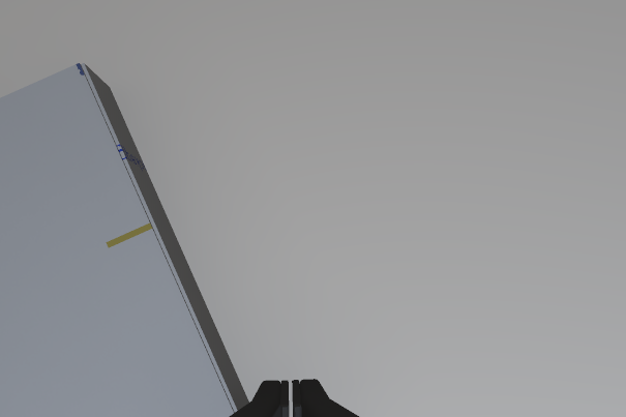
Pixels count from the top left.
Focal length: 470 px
Tell me if the book is further right than the fingers.
[A] Yes
[B] No
=> B
To aim at the spot at (497, 205), where should the TCP go, across and up or down?
[A] right by 0.07 metres / up by 0.06 metres
[B] left by 0.07 metres / down by 0.06 metres
[C] right by 0.07 metres / down by 0.06 metres
[D] left by 0.07 metres / up by 0.06 metres
=> A
my fingertips and the spot at (527, 144), less than 0.2 metres apart?
[A] No
[B] Yes
=> B
What is the current distance between the fingertips and the spot at (529, 61)?
[A] 0.25 metres
[B] 0.08 metres
[C] 0.14 metres
=> C
From this vantage point, how far off is the book?
[A] 0.27 metres
[B] 0.14 metres
=> B
